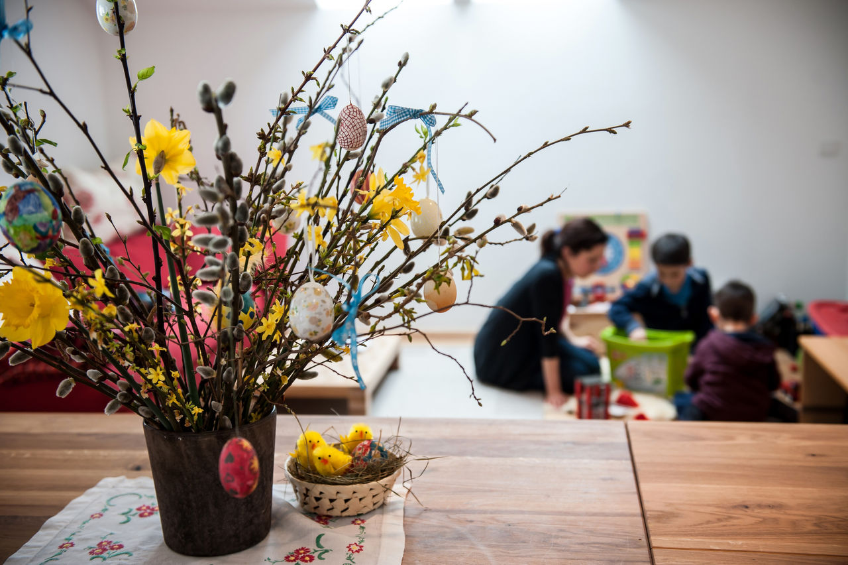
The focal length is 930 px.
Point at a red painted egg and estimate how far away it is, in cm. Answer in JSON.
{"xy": [238, 467], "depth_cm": 92.5}
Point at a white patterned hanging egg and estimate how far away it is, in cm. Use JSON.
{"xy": [311, 312], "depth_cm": 92.6}
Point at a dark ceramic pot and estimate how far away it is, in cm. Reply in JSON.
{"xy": [205, 494], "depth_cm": 106.0}
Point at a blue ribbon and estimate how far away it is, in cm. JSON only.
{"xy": [351, 317], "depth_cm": 91.0}
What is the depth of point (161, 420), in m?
1.060
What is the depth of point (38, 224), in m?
0.887
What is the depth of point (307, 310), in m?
0.927
